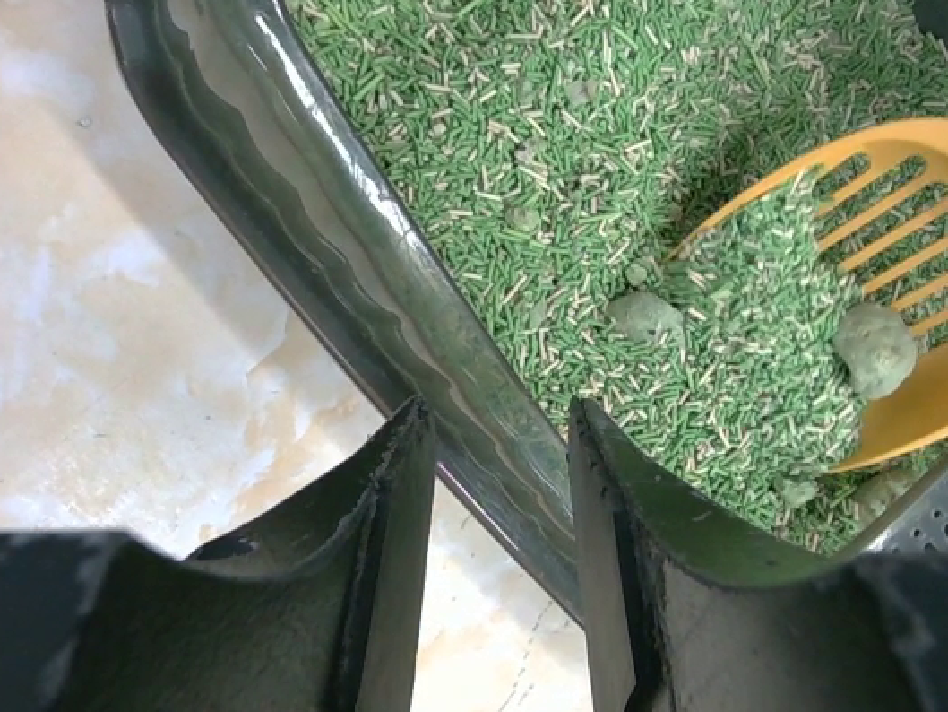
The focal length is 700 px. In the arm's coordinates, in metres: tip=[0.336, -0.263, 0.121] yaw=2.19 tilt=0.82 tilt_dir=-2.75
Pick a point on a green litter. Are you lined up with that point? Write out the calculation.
Green litter: pixel (597, 94)
Spot straight below the gripper: (491, 407)
Gap right in the picture ≈ 0.050 m
Gap up in the picture ≈ 0.089 m
Picture right, in the arm's axes = (cos(yaw), sin(yaw)) = (cos(2.19), sin(2.19)) = (-0.580, 0.814)
Picture up, in the arm's axes = (-sin(yaw), cos(yaw)) = (-0.814, -0.580)
Move = gap right × picture right + gap up × picture up = 0.050 × (-0.580, 0.814) + 0.089 × (-0.814, -0.580) = (-0.101, -0.011) m
Target = tip + move = (0.336, -0.263) + (-0.101, -0.011) = (0.235, -0.274) m
Distance to move = √((-0.101)² + (-0.011)²) = 0.102 m
Lined up (within 0.02 m)? 0.102 ≥ 0.02, so no
